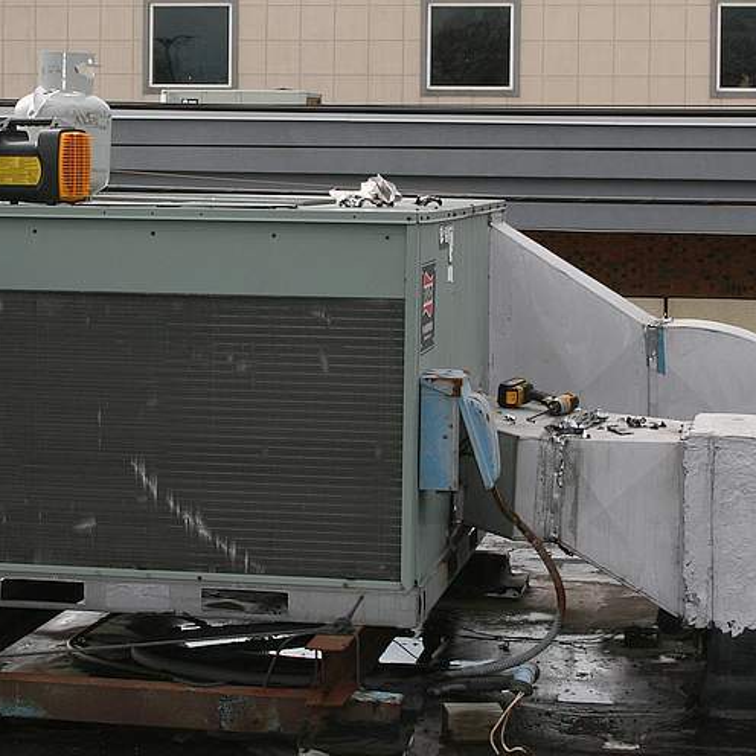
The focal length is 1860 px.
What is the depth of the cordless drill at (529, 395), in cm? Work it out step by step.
Opposite edges: (496, 390), (580, 404)
True size ≈ 27.5 cm
Size in pixels = √((580 − 496)² + (404 − 390)²) = 85 px
Depth = focal length × true size / size in pixels = 1860 × 27.5 / 85 = 601.8 cm
